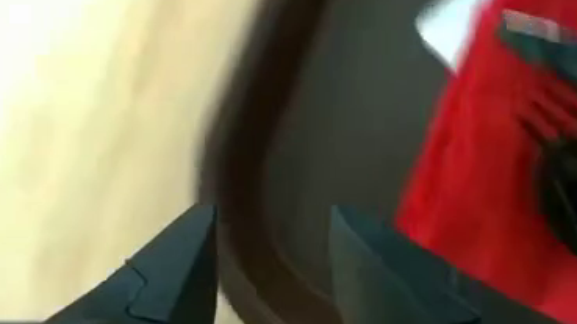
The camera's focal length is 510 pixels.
The red napkin located at (469, 215), left or right of the fingertips, and how much? I need it in millimeters. Answer in JSON. Use signs: + is right.
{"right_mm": 65}

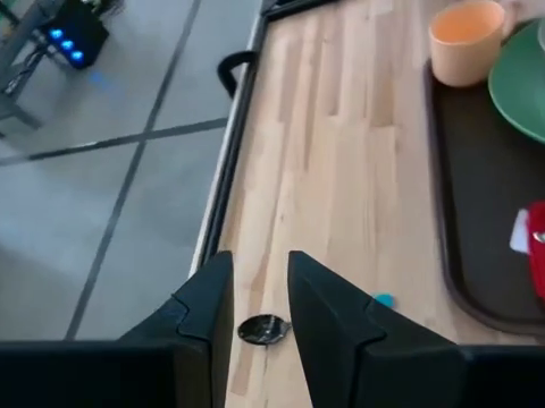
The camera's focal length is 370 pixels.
The white card located at (518, 241), left or right of the fingertips, and how much? I need it in millimeters. Answer in JSON. Use signs: + is right.
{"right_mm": 319}

